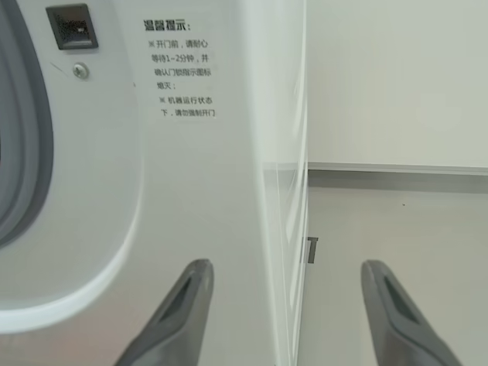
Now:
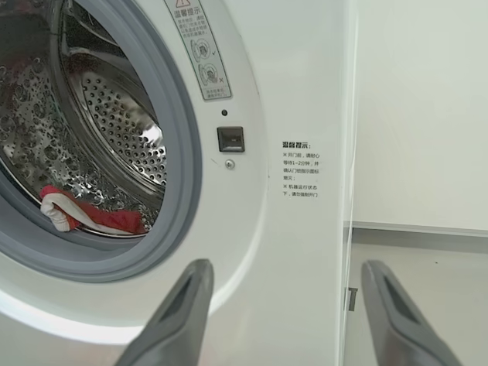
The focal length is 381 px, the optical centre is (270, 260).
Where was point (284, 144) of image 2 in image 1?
[148, 24]
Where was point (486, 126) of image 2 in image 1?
[458, 43]
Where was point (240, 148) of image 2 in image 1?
[90, 43]
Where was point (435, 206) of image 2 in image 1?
[401, 142]
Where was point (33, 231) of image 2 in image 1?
out of view
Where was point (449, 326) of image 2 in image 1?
[417, 276]
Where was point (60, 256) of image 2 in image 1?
out of view
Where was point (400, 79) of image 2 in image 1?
out of view
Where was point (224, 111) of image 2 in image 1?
out of view
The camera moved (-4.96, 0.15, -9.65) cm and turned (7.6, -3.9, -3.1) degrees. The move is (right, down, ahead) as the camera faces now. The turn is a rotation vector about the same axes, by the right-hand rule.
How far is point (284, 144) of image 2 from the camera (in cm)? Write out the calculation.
In image 1: (148, 24)
Lens distortion: small
With the camera's turn undone = (148, 24) rotated by (-7.6, 3.9, 3.1) degrees = (194, 87)
Shift in x = 194 - 284 = -90 px
Pixels from centre = 194 - 270 = -76 px
Depth = (focal length · move right - pixels from centre · move ahead) / shift = (381 · (-4.96) - (-76) · (-9.65)) / (-90) = (-1889.76 - 733.4) / (-90) = -2623.16 / (-90) = 29.1 cm
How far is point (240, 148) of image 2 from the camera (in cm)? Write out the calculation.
In image 1: (90, 43)
Lens distortion: small
With the camera's turn undone = (90, 43) rotated by (-7.6, 3.9, 3.1) degrees = (140, 103)
Shift in x = 140 - 240 = -100 px
Pixels from centre = 140 - 270 = -130 px
Depth = (focal length · move right - pixels from centre · move ahead) / shift = (381 · (-4.96) - (-130) · (-9.65)) / (-100) = (-1889.76 - 1254.5) / (-100) = -3144.26 / (-100) = 31.4 cm
